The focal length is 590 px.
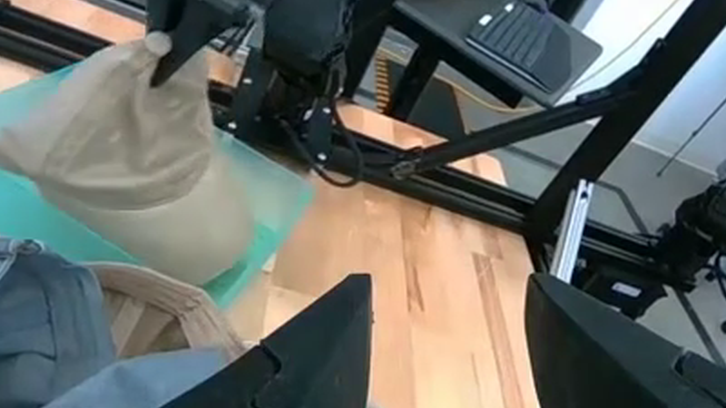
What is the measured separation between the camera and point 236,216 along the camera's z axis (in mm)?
505

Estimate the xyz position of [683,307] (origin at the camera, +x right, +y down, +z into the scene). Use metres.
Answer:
(1.437, 0.464, 2.580)

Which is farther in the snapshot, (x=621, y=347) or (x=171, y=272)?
(x=171, y=272)

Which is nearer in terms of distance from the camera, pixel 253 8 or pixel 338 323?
pixel 338 323

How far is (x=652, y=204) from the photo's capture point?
324.7 centimetres

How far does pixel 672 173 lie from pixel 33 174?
4.007 metres

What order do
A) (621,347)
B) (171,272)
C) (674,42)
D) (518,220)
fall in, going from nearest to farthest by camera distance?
(621,347), (171,272), (674,42), (518,220)

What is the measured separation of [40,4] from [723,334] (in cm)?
276.2

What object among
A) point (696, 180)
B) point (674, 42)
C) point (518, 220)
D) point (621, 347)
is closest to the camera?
point (621, 347)

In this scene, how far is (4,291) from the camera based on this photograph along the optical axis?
0.331 meters

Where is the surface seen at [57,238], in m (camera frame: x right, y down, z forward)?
(-0.233, 0.026, 0.455)

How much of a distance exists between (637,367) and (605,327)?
0.037ft

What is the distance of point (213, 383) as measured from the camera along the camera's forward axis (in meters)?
0.066

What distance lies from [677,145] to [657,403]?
4218 millimetres

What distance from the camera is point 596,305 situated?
0.087 metres

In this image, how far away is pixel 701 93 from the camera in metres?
3.502

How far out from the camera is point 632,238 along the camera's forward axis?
0.868m

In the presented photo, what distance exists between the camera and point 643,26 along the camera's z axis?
3.012 metres

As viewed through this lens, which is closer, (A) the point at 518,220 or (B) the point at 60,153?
(B) the point at 60,153

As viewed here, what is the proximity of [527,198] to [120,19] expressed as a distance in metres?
0.593

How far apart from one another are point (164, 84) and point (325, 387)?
38.7 centimetres

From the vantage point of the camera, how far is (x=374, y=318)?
0.568m

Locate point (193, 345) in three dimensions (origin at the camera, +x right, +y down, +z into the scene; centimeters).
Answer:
(-11.5, 9.6, 40.6)
